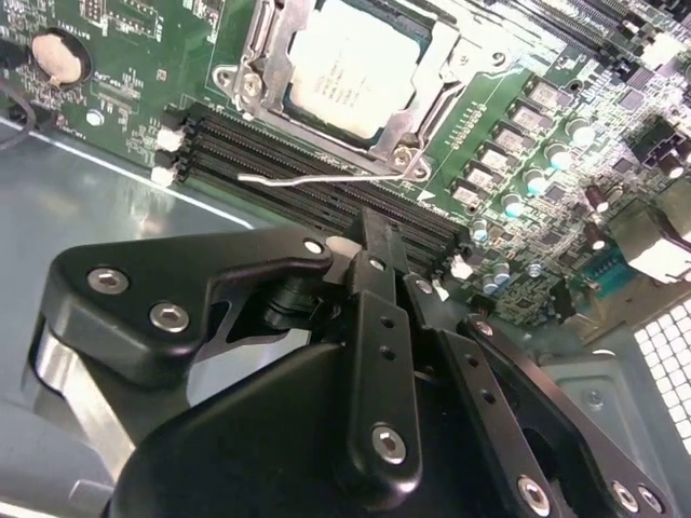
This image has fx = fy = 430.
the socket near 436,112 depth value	17 centimetres
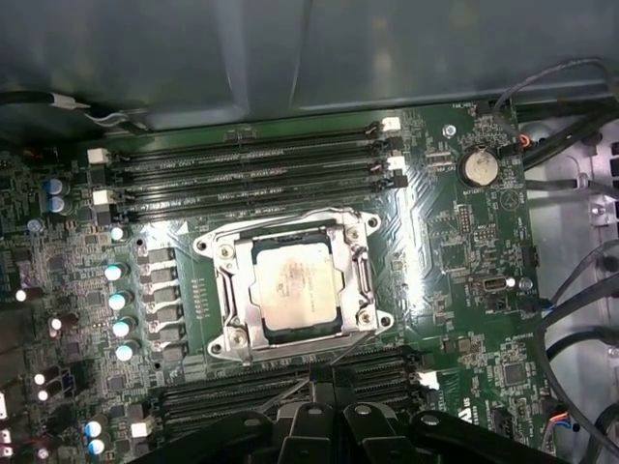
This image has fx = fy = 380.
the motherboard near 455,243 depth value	22 centimetres
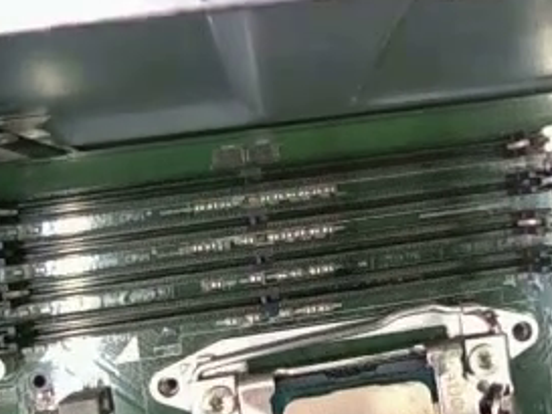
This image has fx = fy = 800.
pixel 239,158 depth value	21 centimetres
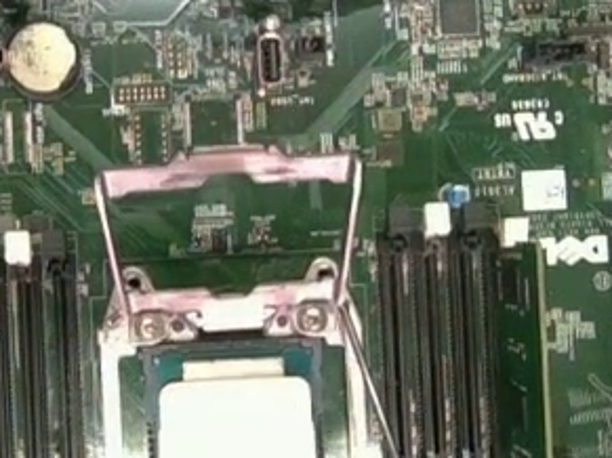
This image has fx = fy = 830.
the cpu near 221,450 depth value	24 centimetres
